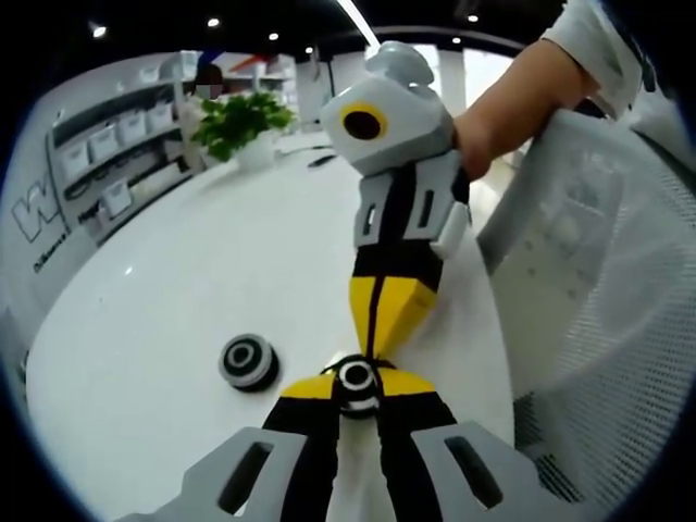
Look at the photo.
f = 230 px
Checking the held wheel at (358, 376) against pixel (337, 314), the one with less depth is the held wheel at (358, 376).
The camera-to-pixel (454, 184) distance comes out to 0.117 metres.
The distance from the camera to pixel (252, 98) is 0.554 metres.
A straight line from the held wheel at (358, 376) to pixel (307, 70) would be 5.264 metres long.
